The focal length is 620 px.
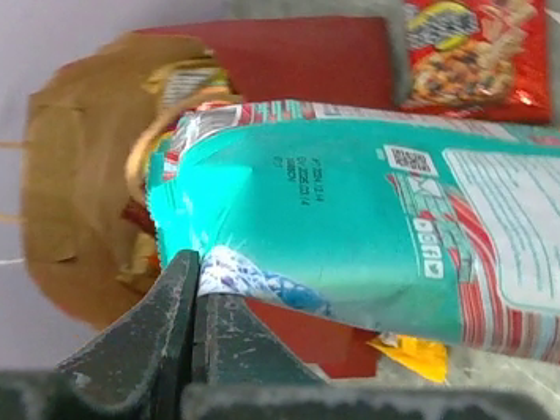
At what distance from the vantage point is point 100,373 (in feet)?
0.249

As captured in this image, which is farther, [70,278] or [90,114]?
[90,114]

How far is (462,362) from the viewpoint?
20.33 inches

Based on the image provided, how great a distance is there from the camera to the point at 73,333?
27.85 inches

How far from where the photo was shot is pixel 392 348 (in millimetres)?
516

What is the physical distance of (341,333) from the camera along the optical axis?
480mm

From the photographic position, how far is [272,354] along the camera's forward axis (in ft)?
0.287

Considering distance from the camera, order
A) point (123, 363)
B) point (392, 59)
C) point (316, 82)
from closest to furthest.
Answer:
point (123, 363), point (316, 82), point (392, 59)

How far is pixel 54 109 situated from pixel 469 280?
1.514 ft

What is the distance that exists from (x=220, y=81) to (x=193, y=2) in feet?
0.708

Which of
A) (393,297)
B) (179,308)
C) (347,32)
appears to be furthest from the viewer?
(347,32)

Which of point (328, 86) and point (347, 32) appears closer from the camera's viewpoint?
point (328, 86)

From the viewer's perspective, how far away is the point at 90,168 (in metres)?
0.568

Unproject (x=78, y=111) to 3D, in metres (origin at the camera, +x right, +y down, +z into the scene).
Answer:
(-0.182, -0.089, 0.541)

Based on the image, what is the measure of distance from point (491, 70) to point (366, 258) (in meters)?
0.373

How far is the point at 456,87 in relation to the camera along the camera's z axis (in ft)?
1.571

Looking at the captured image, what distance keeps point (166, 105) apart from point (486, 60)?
0.274 m

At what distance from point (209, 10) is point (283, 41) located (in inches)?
11.75

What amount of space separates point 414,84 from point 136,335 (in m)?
0.441

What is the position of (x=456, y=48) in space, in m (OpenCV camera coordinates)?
(0.134, -0.124, 0.479)

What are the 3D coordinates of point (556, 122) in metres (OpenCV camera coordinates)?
(0.202, -0.065, 0.468)

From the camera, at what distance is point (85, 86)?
527 mm

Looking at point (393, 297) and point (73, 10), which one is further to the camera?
point (73, 10)
